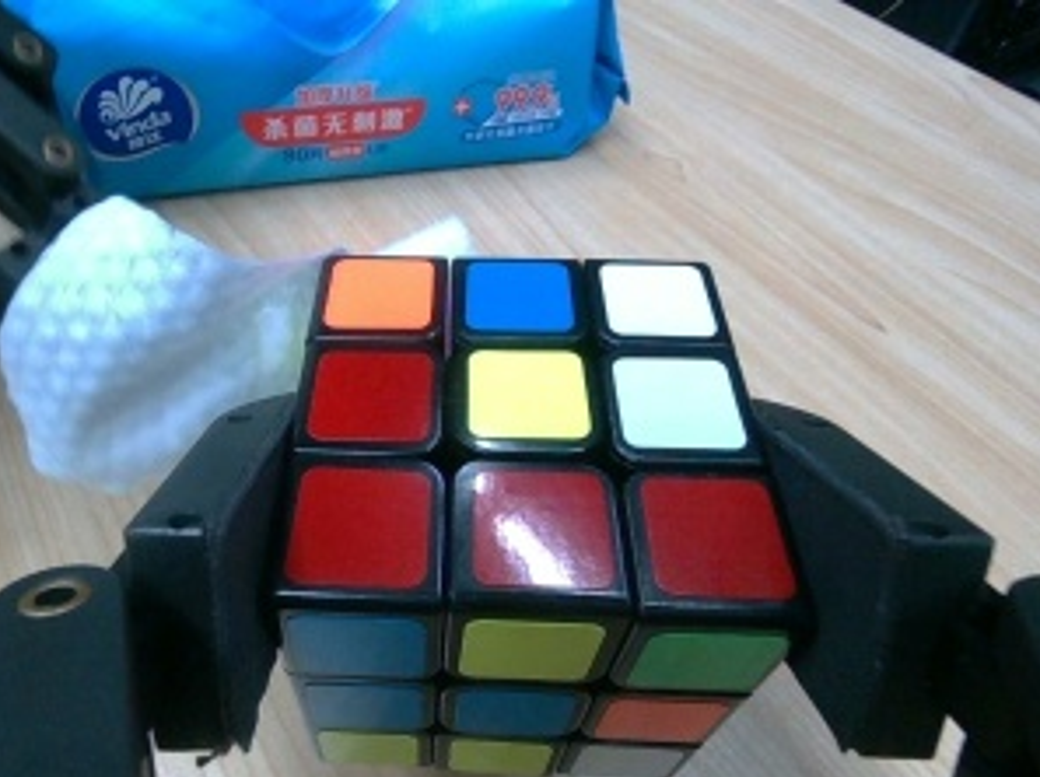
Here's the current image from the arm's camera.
If someone at the camera is told to take the rightmost of the two, which do they pick, the wipe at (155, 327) or the multicoloured black-framed puzzle cube at (537, 575)?
[A] the multicoloured black-framed puzzle cube
[B] the wipe
A
Is it correct to say that the multicoloured black-framed puzzle cube at (537, 575) sits nearer to the camera than the wipe?
[A] no
[B] yes
B
Does the wipe fall inside the right half of the frame?
[A] yes
[B] no
B
If a grayscale depth render shows close things white and distant things black, which would be blacker, the multicoloured black-framed puzzle cube at (537, 575) or the wipe?
[A] the wipe
[B] the multicoloured black-framed puzzle cube
A
